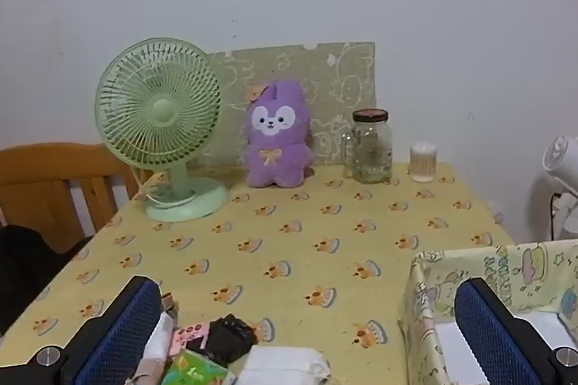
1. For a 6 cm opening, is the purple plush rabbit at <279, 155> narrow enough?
No.
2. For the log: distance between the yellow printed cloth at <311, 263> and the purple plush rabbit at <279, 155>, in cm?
My estimate is 28.8 cm.
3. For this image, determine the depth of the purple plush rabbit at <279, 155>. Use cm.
70.3 cm or so.
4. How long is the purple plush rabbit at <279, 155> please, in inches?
Estimated 8.9 in.
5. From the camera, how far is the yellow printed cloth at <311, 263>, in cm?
47.3 cm, roughly.
